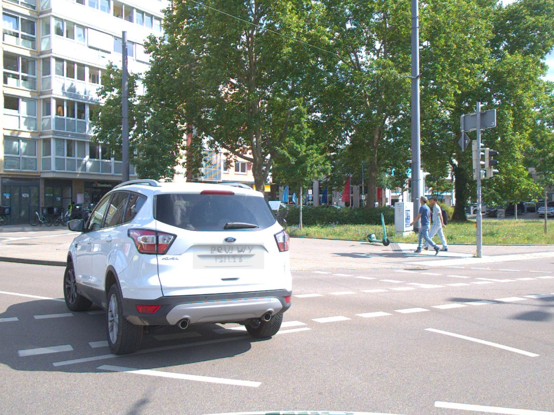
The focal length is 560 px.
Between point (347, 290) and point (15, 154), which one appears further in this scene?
point (15, 154)

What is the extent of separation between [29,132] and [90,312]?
34.7m

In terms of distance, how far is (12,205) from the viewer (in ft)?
121

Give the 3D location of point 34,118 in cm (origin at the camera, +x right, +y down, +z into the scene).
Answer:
(-1716, -601, 3961)

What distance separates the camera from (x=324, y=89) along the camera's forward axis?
121ft

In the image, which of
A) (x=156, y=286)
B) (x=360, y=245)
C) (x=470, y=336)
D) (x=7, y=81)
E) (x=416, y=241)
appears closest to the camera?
(x=156, y=286)

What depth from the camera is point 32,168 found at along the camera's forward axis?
39.4m

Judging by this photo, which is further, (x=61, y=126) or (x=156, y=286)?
(x=61, y=126)

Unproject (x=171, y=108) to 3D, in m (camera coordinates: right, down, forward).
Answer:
(-7.04, -6.34, 37.38)

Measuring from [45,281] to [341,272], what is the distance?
620 centimetres

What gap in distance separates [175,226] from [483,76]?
37.8 m

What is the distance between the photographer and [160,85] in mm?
35006

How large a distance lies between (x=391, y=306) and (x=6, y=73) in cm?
3630

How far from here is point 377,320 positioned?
7122 millimetres

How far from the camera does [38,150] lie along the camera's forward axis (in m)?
39.7

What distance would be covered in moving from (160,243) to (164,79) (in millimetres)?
31475

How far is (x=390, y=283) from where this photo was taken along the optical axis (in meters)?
10.9

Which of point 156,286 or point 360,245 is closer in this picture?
point 156,286

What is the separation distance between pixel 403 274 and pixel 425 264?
2868mm

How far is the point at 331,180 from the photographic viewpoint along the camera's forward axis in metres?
44.2

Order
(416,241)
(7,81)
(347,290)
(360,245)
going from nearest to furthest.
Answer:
(347,290), (360,245), (416,241), (7,81)

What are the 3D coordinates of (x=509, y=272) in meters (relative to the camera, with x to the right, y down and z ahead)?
(5.04, 1.34, 12.08)

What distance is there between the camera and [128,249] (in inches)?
207
